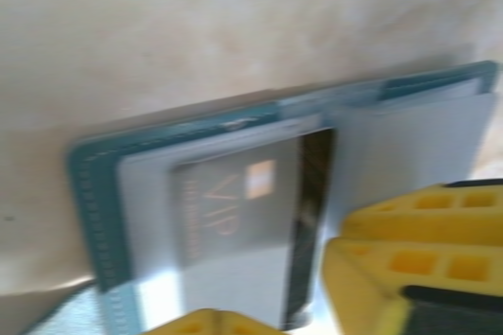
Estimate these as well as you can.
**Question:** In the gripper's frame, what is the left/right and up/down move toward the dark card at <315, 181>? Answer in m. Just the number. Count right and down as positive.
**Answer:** +0.032, -0.023

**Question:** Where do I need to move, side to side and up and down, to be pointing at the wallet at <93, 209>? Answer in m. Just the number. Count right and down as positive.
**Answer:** -0.030, -0.029

